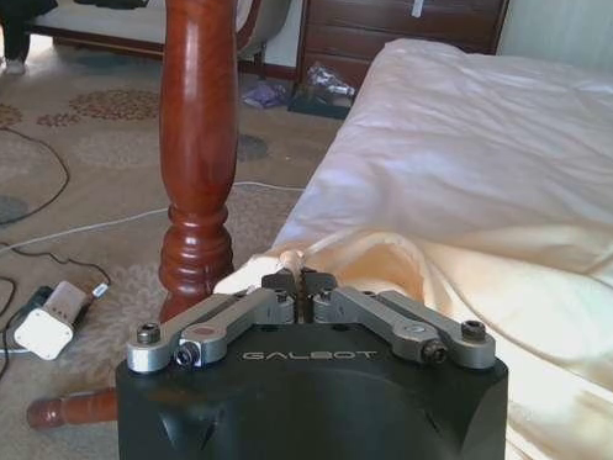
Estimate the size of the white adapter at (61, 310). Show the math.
Real size ≈ 17.4 cm
Opposite edges: (31, 350), (79, 288)
Apparent size = √((79 - 31)² + (350 - 288)²) = 78 px
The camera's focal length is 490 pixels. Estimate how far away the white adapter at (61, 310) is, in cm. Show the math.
Depth = focal length · real size / apparent size = 490 · 17.4 / 78 = 109.3 cm
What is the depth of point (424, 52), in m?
1.368
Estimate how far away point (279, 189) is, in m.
1.926
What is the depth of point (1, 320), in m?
1.151
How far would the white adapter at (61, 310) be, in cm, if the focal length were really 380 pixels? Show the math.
Depth = focal length · real size / apparent size = 380 · 17.4 / 78 = 84.8 cm
